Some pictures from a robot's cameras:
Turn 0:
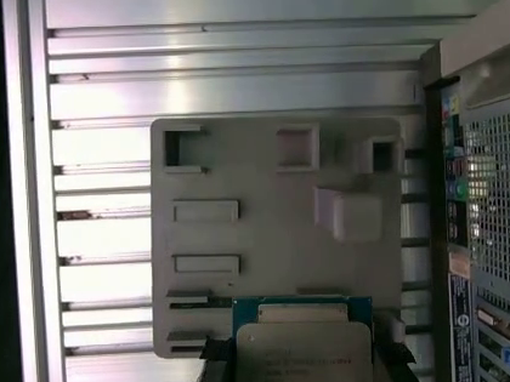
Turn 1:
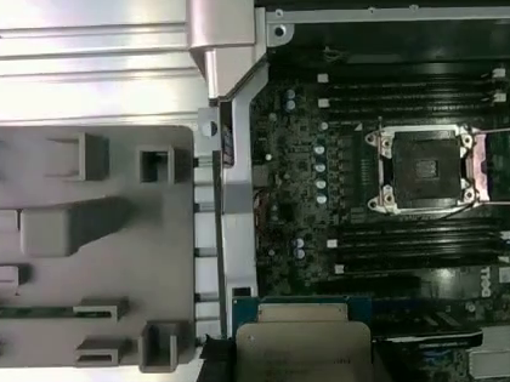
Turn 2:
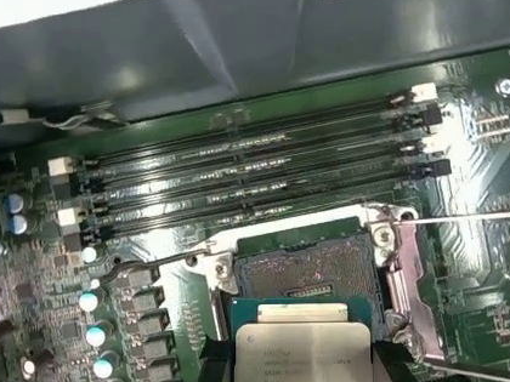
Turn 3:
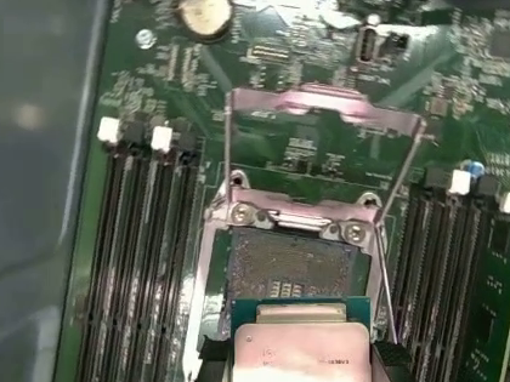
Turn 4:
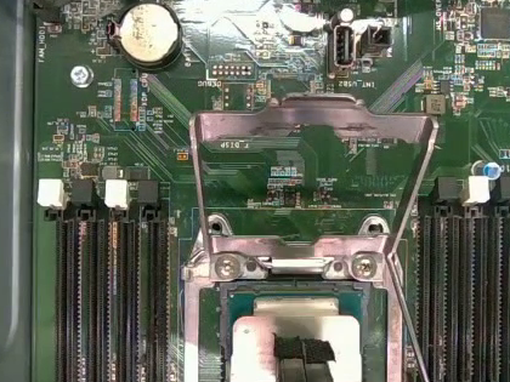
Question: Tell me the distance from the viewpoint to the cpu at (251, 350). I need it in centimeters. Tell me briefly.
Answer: Maybe 15.9 cm.

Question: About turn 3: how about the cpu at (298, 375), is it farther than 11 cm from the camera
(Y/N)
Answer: Y

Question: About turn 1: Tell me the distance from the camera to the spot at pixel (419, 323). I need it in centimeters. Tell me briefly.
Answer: The depth is 36.4 cm.

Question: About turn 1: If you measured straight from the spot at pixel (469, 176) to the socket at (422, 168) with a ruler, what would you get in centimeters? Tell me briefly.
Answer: I get 4.1 cm.

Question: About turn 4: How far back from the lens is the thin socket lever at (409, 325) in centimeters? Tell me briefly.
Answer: 16.8 cm or so.

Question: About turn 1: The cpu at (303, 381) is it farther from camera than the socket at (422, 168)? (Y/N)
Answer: N

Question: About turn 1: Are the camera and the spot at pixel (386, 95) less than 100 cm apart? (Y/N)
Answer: Y

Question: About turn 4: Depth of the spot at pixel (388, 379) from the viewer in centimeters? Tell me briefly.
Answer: I'd say 16.9 cm.

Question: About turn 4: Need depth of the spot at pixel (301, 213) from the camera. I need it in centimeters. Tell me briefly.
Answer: It's about 16.9 cm away.

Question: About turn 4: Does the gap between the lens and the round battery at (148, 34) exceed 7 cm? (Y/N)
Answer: Y

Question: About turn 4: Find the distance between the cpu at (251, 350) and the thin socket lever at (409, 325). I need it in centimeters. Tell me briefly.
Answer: Looks like 5.6 cm.

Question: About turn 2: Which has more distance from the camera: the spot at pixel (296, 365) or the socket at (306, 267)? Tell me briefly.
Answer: The socket at (306, 267) is farther.

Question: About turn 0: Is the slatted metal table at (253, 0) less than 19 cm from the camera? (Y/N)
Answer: N

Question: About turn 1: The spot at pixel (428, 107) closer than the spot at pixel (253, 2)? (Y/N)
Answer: N

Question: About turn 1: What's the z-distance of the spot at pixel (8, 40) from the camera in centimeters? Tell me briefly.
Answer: Maybe 42.0 cm.

